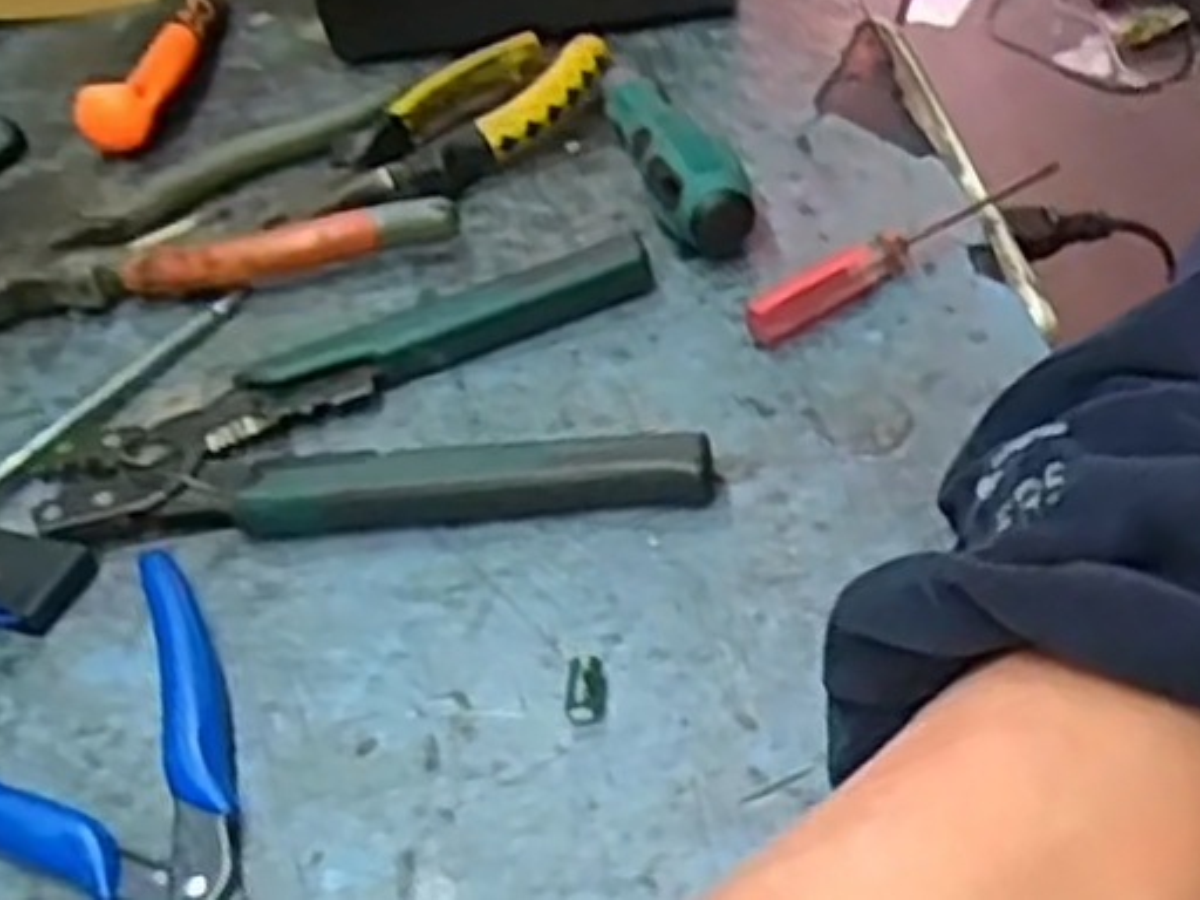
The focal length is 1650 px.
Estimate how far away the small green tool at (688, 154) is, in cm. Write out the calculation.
Edge pixels: (624, 71), (716, 262)
Actual size across the view ≈ 7.1 cm
Apparent size = √((716 - 624)² + (262 - 71)²) = 212 px
Distance from the camera = focal length × actual size / apparent size = 1650 × 7.1 / 212 = 55.3 cm
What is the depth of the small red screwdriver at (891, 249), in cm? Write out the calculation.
Edge pixels: (749, 330), (1057, 163)
Actual size across the view ≈ 10.9 cm
Apparent size = √((1057 - 749)² + (330 - 163)²) = 350 px
Distance from the camera = focal length × actual size / apparent size = 1650 × 10.9 / 350 = 51.4 cm
